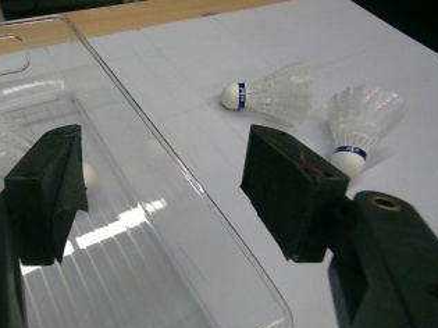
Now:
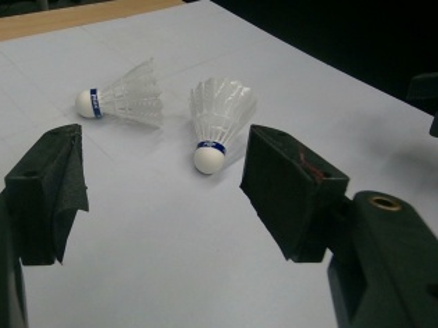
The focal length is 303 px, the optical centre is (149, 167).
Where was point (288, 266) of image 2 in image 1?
hidden
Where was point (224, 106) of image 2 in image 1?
[372, 114]
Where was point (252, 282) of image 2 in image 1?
hidden
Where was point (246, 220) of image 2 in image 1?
hidden
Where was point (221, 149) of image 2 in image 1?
[363, 155]
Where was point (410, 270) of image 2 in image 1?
on the gripper
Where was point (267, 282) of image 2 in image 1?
hidden
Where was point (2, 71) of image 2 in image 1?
[150, 57]
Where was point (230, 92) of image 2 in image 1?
[381, 101]
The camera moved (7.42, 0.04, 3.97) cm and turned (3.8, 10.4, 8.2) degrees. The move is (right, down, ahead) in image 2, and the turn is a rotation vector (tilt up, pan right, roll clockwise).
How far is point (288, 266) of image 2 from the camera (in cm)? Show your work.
Same point in image 1: hidden, so can't triangulate
Depth by eye ~ 21.6 cm
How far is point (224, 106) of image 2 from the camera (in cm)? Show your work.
Same point in image 1: (372, 114)
Lens distortion: small
Without the rotation = (372, 114) rotated by (-3.8, -10.4, -8.2) degrees = (288, 115)
Disparity in x = 288 - 224 = 64 px
Pixels from centre = 288 - 149 = 139 px
Depth = (focal length * move right - pixels from centre * move ahead) / disparity = (303 * 7.42 - 139 * 3.97) / 64 = (2248.26 - 551.83) / 64 = 1696.43 / 64 = 26.5 cm
